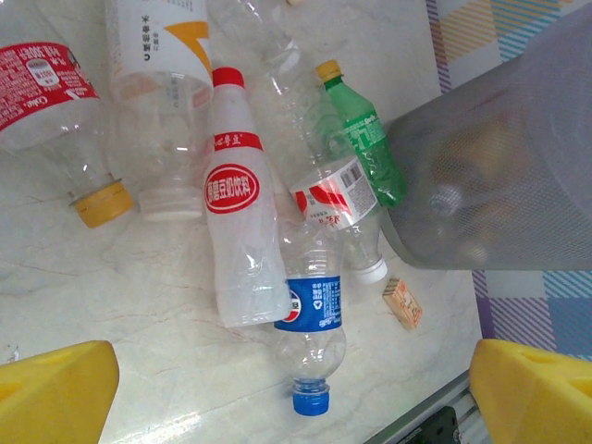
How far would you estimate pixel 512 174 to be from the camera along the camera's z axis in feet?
1.019

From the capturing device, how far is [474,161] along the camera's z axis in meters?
0.334

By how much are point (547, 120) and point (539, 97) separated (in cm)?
2.4

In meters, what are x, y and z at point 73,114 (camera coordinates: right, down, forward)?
(-0.113, -0.057, 0.187)

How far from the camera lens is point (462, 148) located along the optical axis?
13.58 inches

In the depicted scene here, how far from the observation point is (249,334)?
0.302m

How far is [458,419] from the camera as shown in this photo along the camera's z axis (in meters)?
0.492

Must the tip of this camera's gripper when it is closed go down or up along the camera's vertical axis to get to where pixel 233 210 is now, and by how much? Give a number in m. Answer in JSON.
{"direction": "up", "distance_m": 0.044}

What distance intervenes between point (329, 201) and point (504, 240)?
18.0 cm

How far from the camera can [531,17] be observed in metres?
0.574

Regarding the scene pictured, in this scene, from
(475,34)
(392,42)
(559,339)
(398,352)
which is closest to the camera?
(398,352)

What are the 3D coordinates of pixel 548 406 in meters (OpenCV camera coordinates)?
(0.048, 0.034, 0.067)

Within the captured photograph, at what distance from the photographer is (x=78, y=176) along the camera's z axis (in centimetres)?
20.2

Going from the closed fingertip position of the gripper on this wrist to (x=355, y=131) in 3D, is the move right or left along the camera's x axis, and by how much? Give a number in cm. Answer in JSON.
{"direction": "right", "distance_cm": 6.2}

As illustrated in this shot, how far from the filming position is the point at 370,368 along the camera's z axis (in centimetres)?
39.2

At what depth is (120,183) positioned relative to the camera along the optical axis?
0.702ft

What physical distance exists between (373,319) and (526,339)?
37.5cm

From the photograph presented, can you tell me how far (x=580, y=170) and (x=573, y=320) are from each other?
40.0cm

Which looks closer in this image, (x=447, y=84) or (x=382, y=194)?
(x=382, y=194)

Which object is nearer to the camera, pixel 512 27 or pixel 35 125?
pixel 35 125

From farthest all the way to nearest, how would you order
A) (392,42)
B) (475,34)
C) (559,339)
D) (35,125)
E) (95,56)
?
(475,34) > (559,339) > (392,42) > (95,56) > (35,125)

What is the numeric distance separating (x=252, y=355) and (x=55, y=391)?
24.5 centimetres

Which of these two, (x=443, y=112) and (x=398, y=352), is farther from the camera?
(x=398, y=352)

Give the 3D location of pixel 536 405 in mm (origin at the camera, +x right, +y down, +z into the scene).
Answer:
(48, 36, 70)

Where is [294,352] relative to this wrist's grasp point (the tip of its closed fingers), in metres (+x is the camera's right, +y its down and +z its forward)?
(0.002, 0.068, 0.196)

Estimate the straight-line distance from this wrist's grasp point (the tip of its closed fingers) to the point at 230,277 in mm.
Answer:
167

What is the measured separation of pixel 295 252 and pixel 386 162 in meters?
0.144
